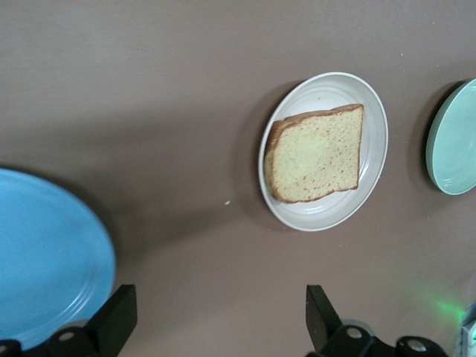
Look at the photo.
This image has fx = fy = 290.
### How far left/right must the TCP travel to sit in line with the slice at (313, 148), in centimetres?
Approximately 10.4 cm right.

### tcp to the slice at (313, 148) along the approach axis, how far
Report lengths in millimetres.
Something like 214 mm.

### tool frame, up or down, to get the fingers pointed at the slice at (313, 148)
Move the gripper up.

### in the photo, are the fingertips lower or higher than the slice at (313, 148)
In the photo, the fingertips appear lower than the slice at (313, 148).

